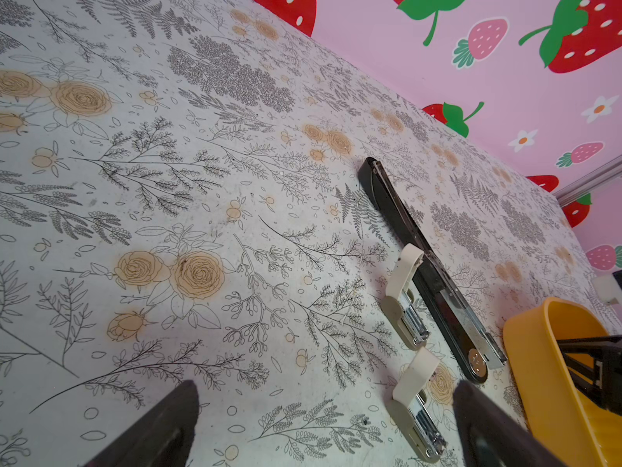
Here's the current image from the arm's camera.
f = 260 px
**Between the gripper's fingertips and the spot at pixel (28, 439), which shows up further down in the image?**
The spot at pixel (28, 439)

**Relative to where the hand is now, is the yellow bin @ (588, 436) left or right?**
Right

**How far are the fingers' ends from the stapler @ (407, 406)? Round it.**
Around 16 centimeters

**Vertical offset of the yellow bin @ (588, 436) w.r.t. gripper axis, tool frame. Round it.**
18 centimeters down

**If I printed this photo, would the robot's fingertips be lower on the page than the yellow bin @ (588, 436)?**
No

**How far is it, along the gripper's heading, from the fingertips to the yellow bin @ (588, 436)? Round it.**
Around 8 centimeters

